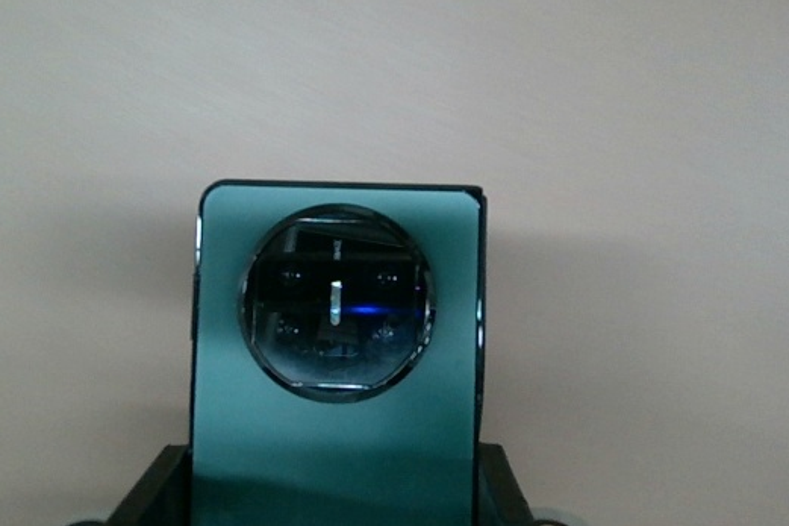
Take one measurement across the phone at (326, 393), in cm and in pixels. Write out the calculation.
True span ≈ 6.8 cm
Edge pixels: (192, 390), (480, 398)
Span in the image = √((480 − 192)² + (398 − 390)²) = 288 px
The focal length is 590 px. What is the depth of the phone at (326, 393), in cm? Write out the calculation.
Depth = focal length × true span / span in the image = 590 × 6.8 / 288 = 13.9 cm
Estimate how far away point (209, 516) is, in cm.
13.7
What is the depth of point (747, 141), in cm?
21.9
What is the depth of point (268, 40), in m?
0.202
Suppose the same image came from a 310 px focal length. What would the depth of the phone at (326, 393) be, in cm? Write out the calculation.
Depth = focal length × true span / span in the image = 310 × 6.8 / 288 = 7.3 cm
